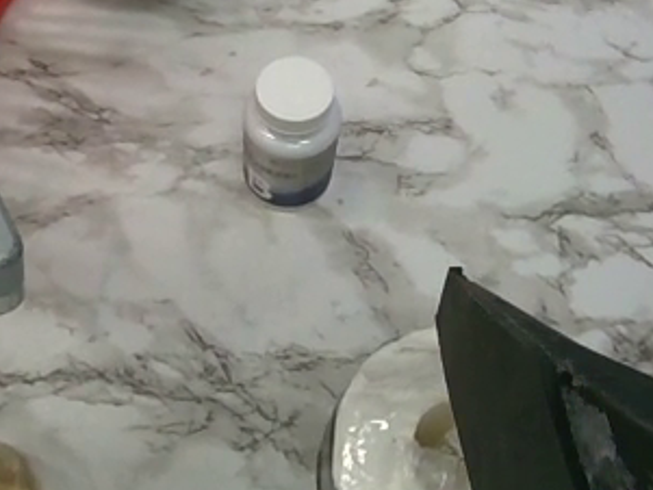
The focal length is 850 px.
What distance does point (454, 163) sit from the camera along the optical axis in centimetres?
50.6

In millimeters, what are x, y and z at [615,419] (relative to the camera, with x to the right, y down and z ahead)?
(29, 17, 90)

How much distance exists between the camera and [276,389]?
1.452ft

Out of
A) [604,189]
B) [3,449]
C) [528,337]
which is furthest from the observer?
[604,189]

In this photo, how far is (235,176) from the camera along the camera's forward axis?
1.610 ft

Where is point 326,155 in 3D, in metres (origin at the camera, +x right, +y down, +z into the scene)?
(-0.001, -0.047, 0.443)

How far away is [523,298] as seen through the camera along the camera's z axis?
1.560 feet

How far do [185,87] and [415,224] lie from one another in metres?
0.161

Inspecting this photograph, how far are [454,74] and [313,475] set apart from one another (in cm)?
25.7

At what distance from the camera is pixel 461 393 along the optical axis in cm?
14.2

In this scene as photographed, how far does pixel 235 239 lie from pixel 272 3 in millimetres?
169

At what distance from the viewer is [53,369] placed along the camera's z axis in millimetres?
436

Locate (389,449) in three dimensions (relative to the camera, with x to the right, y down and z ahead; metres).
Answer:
(0.023, 0.077, 0.331)

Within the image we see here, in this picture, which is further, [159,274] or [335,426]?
[159,274]

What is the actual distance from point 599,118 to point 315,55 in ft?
0.574

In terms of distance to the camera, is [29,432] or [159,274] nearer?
[29,432]

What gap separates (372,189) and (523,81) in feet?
0.407

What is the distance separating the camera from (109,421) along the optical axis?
1.403ft

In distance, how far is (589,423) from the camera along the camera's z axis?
3.68 inches

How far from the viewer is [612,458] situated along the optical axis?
0.089 metres

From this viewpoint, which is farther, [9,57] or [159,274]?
[9,57]

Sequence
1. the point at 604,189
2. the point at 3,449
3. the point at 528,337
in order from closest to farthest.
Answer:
1. the point at 528,337
2. the point at 3,449
3. the point at 604,189
